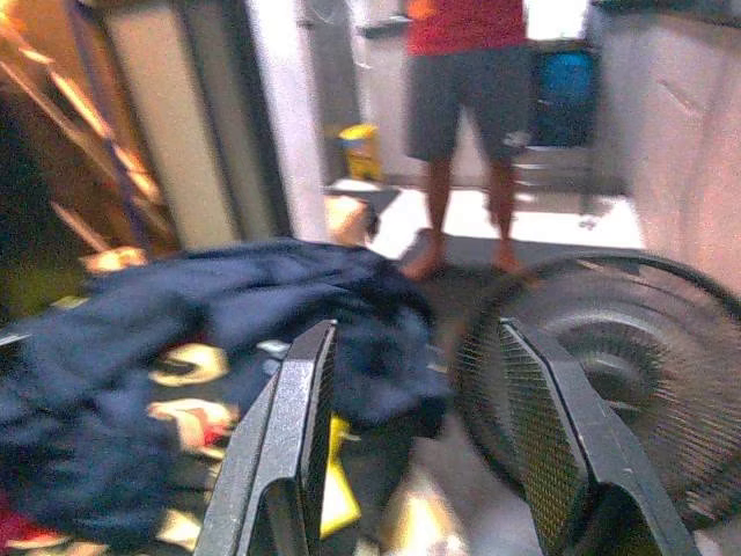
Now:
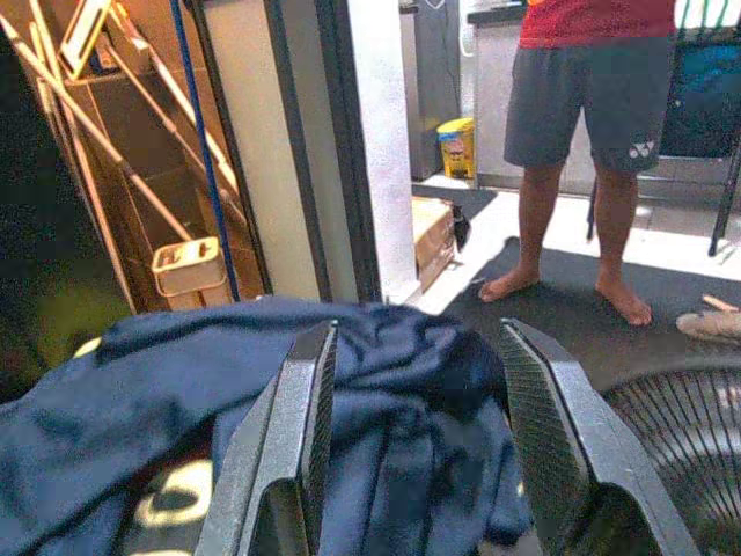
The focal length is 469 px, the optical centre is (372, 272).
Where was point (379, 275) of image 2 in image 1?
hidden
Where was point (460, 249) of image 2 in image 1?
[371, 241]
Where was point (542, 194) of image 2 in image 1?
[441, 181]
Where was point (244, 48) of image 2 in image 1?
[155, 58]
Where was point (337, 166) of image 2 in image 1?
[254, 167]
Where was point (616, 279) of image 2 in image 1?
[508, 253]
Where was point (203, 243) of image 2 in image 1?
[121, 253]
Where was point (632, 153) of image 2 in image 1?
[509, 143]
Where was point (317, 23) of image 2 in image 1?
[225, 35]
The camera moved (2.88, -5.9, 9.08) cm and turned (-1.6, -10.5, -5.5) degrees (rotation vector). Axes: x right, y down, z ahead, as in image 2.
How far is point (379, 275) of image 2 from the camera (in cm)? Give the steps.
Match in image 1: hidden, so can't triangulate
Estimated depth ≈ 112.1 cm
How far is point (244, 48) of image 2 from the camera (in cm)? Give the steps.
Match in image 1: (155, 58)
Lens distortion: small
Corrected for the turn = (155, 58) rotated by (1.6, 10.5, 5.5) degrees = (270, 40)
Disparity in x = 270 − 244 = 26 px
Pixels from centre = 270 − 372 = -102 px
Depth = (focal length × move right − pixels from centre × move ahead) / disparity = (469 × 2.88 − (-102) × 9.08) / 26 = (1350.72 − (-926.16)) / 26 = 2276.88 / 26 = 87.6 cm
